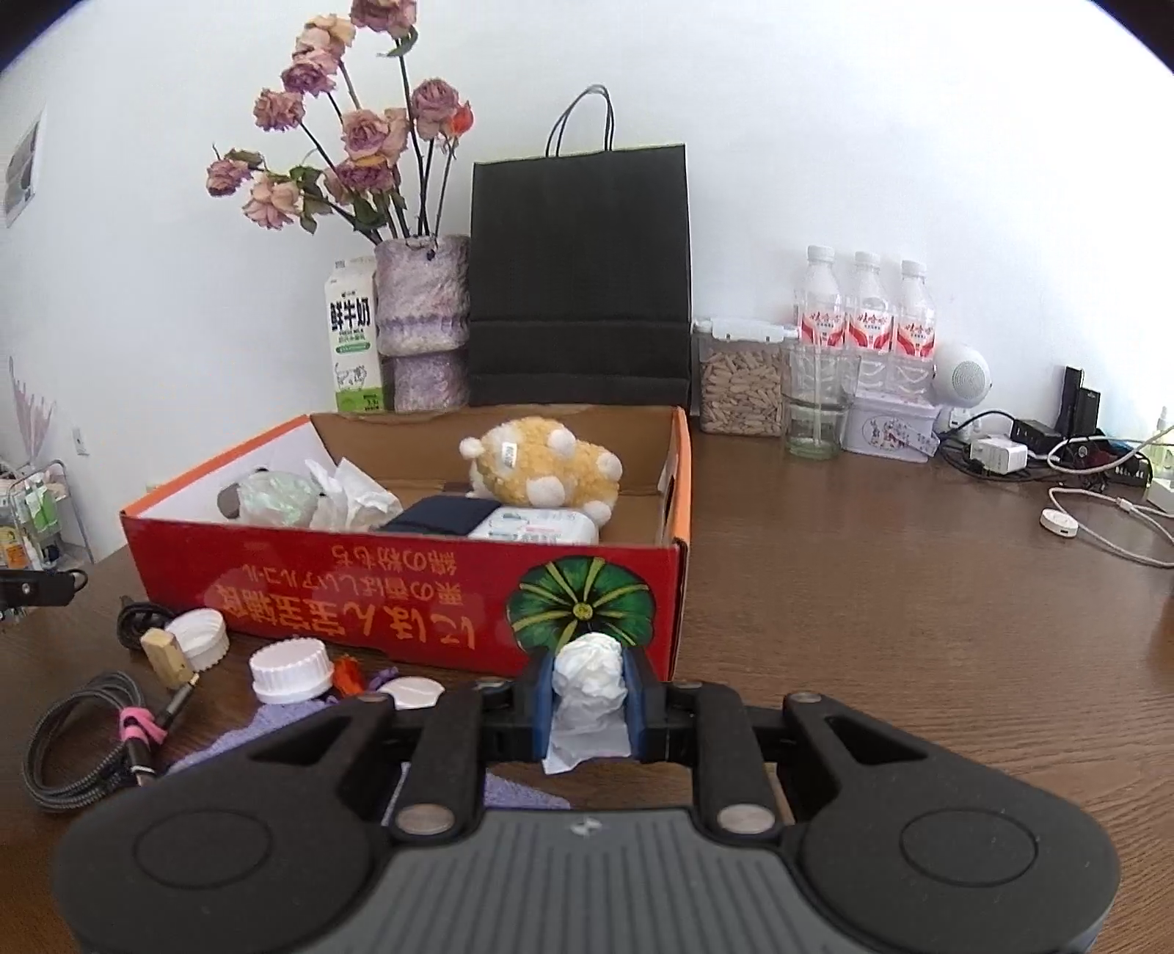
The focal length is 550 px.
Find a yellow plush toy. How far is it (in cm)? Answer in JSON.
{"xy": [543, 458], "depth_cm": 29.8}
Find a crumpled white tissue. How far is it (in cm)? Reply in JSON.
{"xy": [587, 668], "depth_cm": 11.7}
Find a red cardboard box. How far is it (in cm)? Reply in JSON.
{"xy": [330, 587], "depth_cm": 22.9}
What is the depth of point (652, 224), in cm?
50.6
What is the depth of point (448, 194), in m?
0.630
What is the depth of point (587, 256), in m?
0.543
